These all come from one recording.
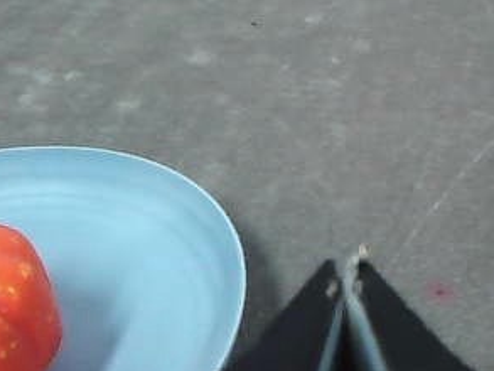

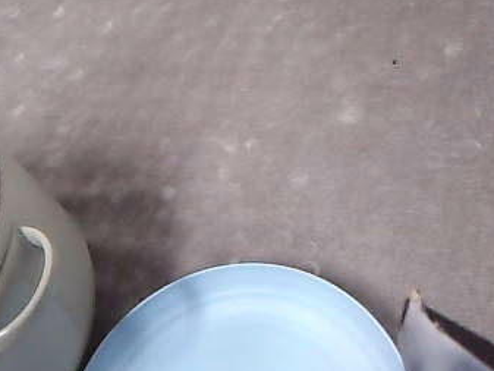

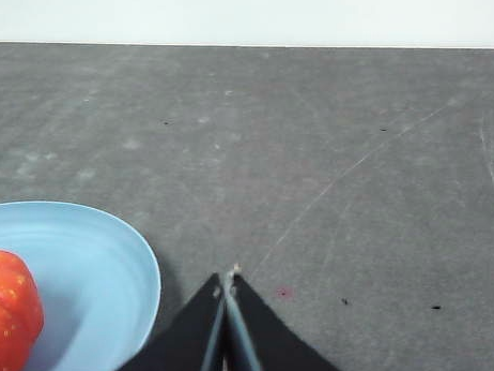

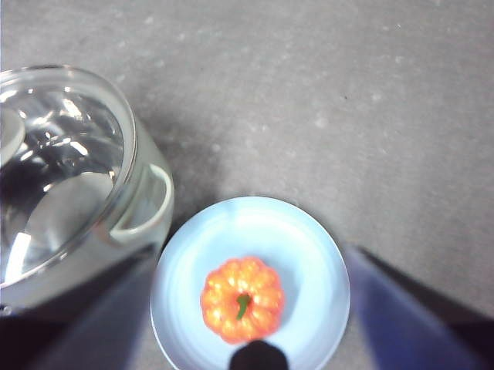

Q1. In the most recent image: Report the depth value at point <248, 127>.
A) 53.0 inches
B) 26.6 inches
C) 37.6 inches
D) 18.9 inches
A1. D

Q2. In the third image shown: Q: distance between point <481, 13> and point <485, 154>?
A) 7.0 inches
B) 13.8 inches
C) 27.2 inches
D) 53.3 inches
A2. B

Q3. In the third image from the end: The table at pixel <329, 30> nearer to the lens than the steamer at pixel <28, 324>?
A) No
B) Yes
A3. A

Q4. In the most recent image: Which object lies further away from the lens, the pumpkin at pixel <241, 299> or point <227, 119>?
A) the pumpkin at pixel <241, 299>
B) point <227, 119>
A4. B

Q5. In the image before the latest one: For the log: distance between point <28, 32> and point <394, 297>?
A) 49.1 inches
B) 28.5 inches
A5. B

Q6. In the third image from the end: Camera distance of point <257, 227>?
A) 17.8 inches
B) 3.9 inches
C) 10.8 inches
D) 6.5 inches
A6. A

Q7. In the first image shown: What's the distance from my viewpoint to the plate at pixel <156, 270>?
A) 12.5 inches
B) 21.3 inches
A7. A

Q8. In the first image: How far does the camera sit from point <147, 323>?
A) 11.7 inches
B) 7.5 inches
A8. A

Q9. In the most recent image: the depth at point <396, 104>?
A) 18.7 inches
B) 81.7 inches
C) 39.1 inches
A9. A

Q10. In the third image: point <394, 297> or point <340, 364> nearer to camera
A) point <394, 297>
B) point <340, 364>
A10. B

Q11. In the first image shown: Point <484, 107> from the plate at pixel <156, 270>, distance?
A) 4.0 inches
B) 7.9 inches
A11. B

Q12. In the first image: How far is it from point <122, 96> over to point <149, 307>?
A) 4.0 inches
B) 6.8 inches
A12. B

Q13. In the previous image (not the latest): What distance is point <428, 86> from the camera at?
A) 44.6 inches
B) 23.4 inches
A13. B

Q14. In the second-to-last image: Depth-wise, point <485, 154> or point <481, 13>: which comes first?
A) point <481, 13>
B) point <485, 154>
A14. B

